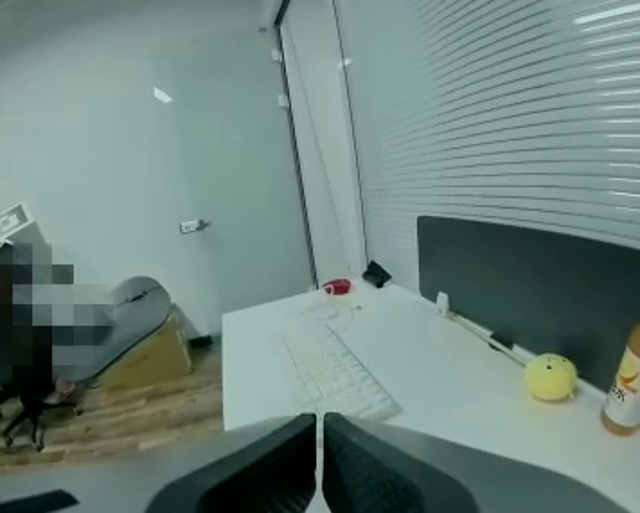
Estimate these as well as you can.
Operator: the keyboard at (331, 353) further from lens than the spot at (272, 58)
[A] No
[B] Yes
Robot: A
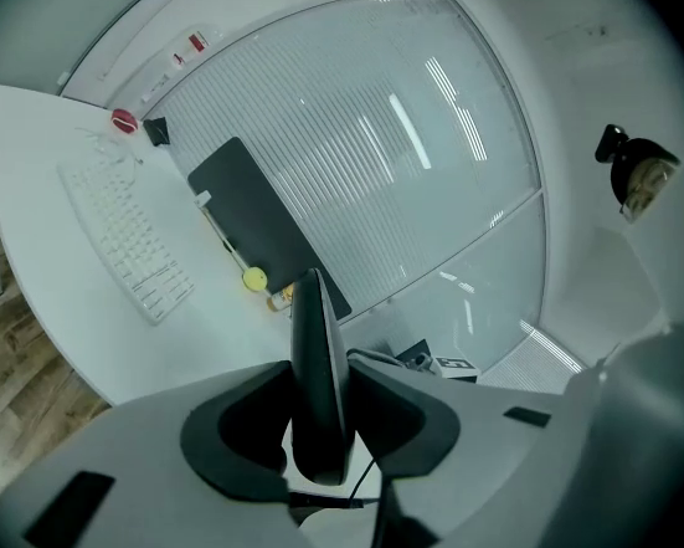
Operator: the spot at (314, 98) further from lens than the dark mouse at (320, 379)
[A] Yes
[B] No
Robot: A
